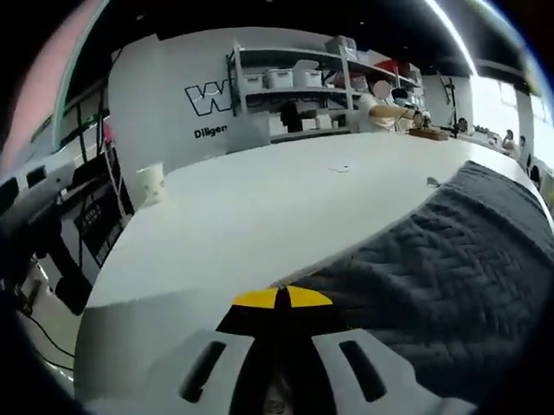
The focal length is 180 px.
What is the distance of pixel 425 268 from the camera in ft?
0.351

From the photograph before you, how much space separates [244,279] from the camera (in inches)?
5.59

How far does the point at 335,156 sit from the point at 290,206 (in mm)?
328

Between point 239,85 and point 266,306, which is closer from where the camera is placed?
point 266,306

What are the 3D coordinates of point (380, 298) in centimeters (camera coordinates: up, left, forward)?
(-6.1, -6.7, 9.7)

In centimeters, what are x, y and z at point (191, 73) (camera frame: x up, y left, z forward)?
(181.2, 119.5, 176.9)

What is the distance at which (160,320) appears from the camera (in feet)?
0.335

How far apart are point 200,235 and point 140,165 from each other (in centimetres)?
259.5

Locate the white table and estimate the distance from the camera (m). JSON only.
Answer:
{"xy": [259, 207], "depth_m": 0.259}

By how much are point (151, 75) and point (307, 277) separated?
292.5 centimetres

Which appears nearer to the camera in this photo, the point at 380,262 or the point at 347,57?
the point at 380,262

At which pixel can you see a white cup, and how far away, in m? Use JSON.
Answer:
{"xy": [150, 183], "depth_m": 0.341}

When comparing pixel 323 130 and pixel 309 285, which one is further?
pixel 323 130

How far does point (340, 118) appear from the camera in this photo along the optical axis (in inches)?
100.24

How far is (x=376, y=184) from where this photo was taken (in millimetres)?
280

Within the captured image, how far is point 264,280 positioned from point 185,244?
4.66 inches

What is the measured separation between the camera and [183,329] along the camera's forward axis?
0.097 meters

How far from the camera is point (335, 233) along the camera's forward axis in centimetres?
18.1

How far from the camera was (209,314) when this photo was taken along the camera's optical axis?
111mm
